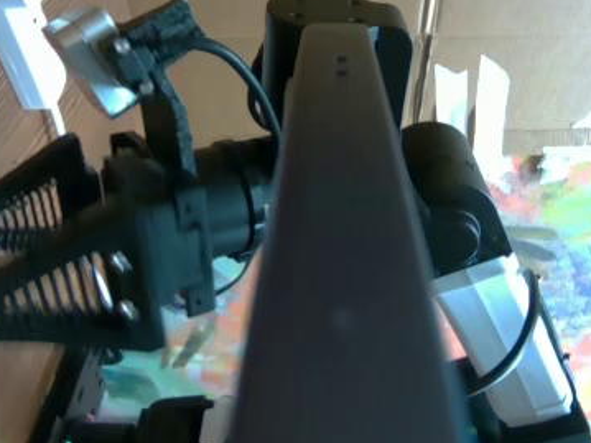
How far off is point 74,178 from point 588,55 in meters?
0.828

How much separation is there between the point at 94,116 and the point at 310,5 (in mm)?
457

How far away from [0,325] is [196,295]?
76 millimetres

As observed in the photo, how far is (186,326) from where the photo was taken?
49.96 inches

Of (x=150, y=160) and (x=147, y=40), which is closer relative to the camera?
(x=147, y=40)

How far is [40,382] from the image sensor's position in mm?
514

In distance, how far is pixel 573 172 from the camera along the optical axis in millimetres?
984

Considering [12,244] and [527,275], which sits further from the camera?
[527,275]

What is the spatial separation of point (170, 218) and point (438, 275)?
15.8 centimetres

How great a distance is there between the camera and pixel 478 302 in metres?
0.325

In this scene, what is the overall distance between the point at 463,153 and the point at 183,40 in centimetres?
17.1

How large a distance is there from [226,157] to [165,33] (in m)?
0.070

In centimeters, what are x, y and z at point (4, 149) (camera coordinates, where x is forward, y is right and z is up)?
(45.4, -24.9, 6.2)

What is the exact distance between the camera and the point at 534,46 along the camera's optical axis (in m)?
0.818

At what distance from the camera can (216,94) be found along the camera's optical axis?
2.821 ft

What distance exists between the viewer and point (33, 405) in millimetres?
500

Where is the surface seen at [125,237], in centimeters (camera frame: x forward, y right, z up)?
(20.1, -6.4, -0.6)

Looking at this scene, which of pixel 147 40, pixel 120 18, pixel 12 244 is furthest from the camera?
pixel 120 18

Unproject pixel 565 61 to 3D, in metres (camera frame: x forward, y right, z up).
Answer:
(0.834, 0.423, 0.251)

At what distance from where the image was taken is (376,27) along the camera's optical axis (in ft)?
0.790

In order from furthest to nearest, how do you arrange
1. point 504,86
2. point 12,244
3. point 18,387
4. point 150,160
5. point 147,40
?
point 504,86 → point 18,387 → point 12,244 → point 150,160 → point 147,40

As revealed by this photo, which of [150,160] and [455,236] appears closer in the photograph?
[150,160]

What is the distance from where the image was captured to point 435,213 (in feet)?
0.897
